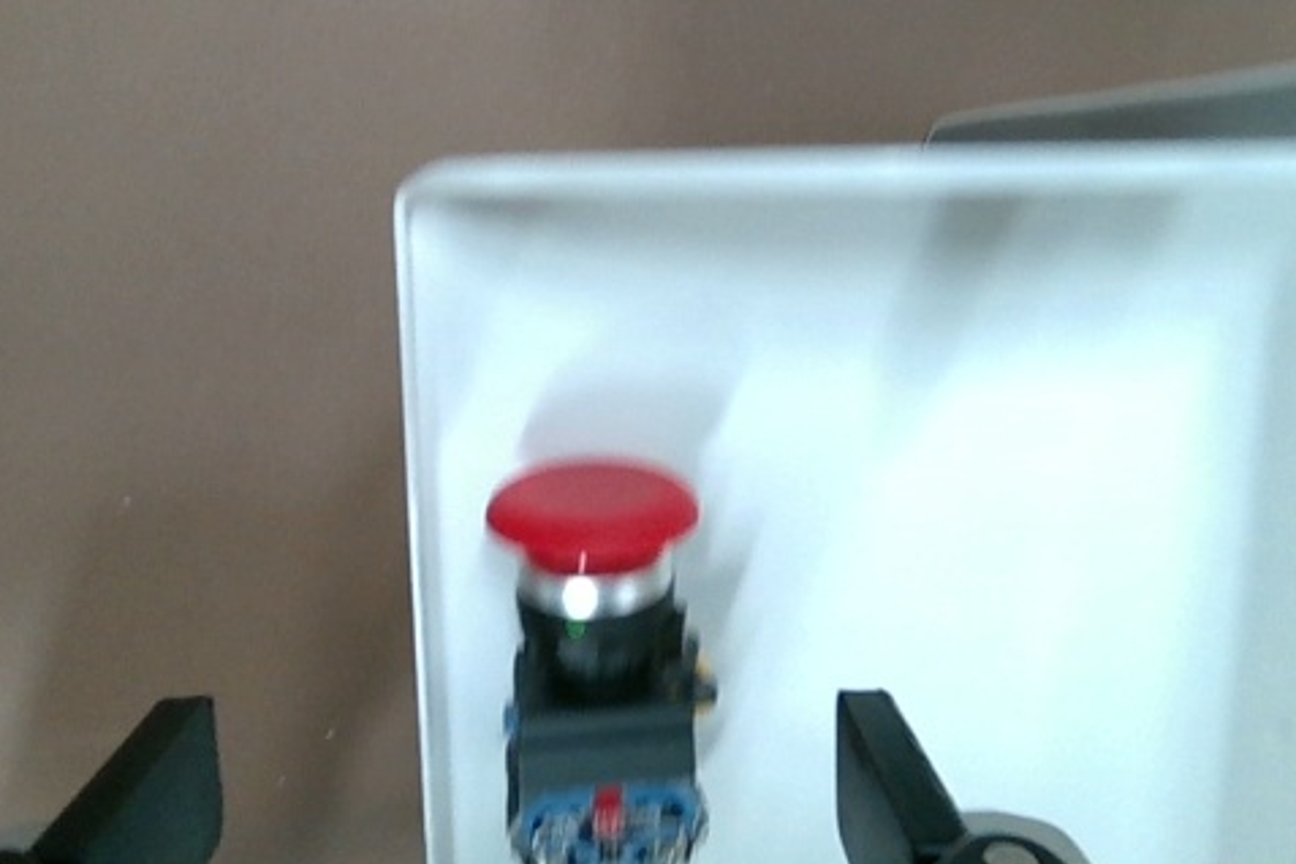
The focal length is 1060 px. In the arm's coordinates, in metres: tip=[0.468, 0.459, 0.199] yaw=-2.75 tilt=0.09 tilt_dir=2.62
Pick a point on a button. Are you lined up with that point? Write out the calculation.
Button: pixel (590, 683)
Where the gripper would land: (526, 632)
Offset right in the picture ~ 0.011 m
Offset up in the picture ~ -0.010 m
Picture right, in the arm's axes = (cos(yaw), sin(yaw)) = (cos(-2.75), sin(-2.75)) = (-0.924, -0.382)
Picture up, in the arm's axes = (-sin(yaw), cos(yaw)) = (0.382, -0.924)
Move = offset right * picture right + offset up * picture up = 0.011 * (-0.924, -0.382) + (-0.010) * (0.382, -0.924) = (-0.014, 0.005) m
Goal = tip + move = (0.468, 0.459) + (-0.014, 0.005) = (0.454, 0.464) m
Length of the move = sqrt((-0.014)**2 + 0.005**2) = 0.015 m
Lined up (within 0.02 m)? 0.015 < 0.02, so yes
